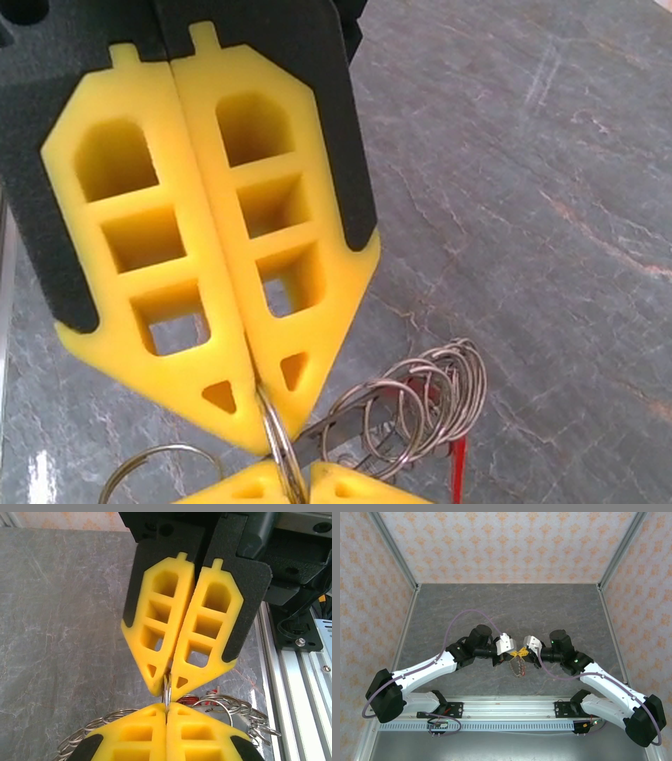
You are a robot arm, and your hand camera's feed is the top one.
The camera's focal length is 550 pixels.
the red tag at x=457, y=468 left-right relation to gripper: Right.
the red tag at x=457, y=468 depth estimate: 28 cm.
